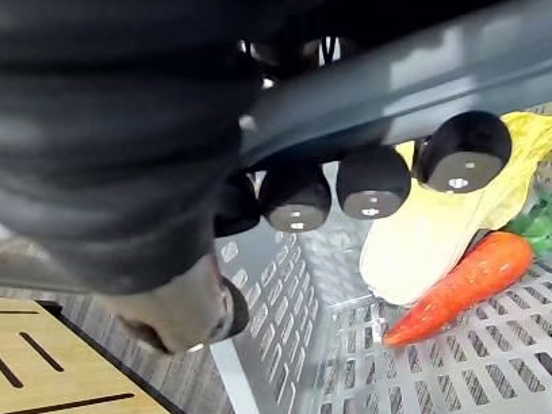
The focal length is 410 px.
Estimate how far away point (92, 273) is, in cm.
6.7
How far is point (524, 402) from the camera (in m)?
0.237
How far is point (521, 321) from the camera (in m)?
0.294
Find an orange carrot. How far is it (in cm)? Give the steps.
Location: (497, 263)
Edges: (414, 340), (522, 238)
Span in the image = sqrt((522 - 414)**2 + (340 - 238)**2) = 149 px
Actual span ~ 11.5 cm
Depth = focal length * actual span / span in the image = 410 * 11.5 / 149 = 31.6 cm
